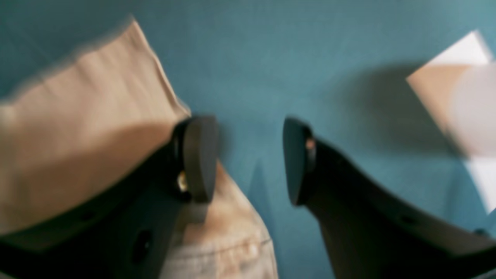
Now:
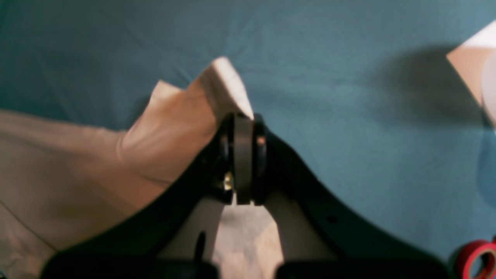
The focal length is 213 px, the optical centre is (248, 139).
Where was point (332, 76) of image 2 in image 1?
[283, 89]
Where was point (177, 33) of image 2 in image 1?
[49, 12]
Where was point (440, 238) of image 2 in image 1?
out of view
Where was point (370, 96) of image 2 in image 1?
[329, 116]
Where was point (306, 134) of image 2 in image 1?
[250, 167]
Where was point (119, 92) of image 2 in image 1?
out of view
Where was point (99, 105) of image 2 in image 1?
out of view
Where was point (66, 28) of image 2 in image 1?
out of view
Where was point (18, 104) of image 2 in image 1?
out of view
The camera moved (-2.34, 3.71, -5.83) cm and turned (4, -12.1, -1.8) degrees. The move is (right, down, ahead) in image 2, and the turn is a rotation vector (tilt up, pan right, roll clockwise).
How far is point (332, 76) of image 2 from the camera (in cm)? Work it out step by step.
Same point in image 1: (283, 89)
Lens distortion: small
With the camera's turn undone = (283, 89) rotated by (-4, 12.1, 1.8) degrees = (332, 104)
Shift in y = 104 − 76 = 28 px
Pixels from centre = 104 − 139 = -35 px
Depth = (focal length × move down − pixels from centre × move ahead) / shift = (213 × 3.71 − (-35) × (-5.83)) / 28 = (790.23 − 204.05) / 28 = 586.18 / 28 = 20.9 cm
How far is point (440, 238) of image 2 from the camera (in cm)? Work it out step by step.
Same point in image 1: out of view, so can't triangulate
Depth ≈ 18.7 cm
